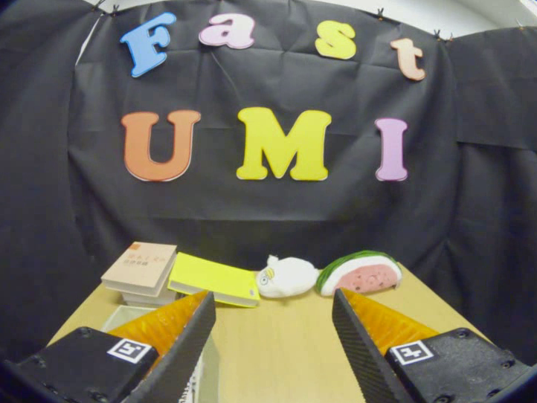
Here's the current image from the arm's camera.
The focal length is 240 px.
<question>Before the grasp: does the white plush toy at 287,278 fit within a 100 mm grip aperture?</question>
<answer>No</answer>
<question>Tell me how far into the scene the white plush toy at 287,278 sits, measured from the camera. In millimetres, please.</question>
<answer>656 mm</answer>
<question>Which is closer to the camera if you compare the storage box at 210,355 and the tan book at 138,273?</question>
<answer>The storage box</answer>
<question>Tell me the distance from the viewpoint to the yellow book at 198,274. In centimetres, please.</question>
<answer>60 cm</answer>
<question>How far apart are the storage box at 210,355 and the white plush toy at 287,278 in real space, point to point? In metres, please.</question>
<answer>0.34 m</answer>
